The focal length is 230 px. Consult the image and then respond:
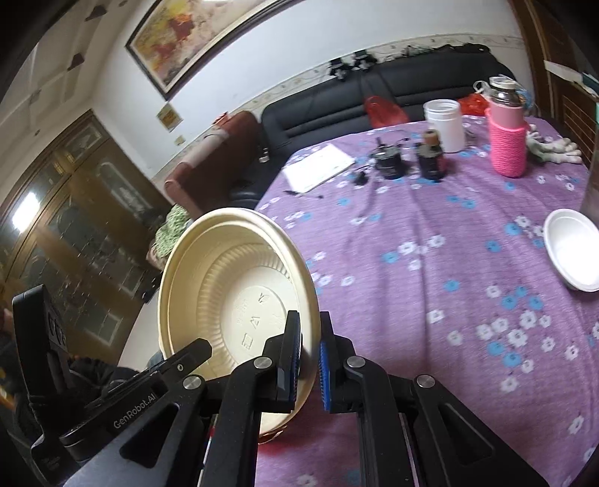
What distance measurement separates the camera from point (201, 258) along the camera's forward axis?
174 mm

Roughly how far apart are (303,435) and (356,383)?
0.739 ft

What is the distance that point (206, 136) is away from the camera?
1.397 metres

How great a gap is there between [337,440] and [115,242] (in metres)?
3.319

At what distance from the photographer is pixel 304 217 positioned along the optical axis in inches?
19.50

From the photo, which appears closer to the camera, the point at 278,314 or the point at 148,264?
the point at 278,314

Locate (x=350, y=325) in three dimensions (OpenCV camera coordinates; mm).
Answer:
(60, 90, 294)

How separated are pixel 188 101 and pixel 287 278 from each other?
242.0cm

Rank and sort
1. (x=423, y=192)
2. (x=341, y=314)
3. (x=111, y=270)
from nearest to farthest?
(x=341, y=314) → (x=423, y=192) → (x=111, y=270)

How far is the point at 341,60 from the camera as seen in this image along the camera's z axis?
3.623ft

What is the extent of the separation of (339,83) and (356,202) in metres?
1.239

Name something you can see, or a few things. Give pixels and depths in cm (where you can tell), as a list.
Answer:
- white tub [445,124]: 35.0 cm
- notepad [318,166]: 60.2 cm
- pink knit-sleeved flask [507,144]

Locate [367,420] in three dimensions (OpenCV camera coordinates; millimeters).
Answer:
(18, 47, 53)

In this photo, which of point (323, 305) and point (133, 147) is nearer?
point (323, 305)

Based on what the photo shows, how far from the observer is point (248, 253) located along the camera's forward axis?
171 millimetres

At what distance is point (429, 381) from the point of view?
66 millimetres

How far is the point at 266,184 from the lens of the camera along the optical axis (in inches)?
55.78

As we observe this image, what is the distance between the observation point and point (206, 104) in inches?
65.49
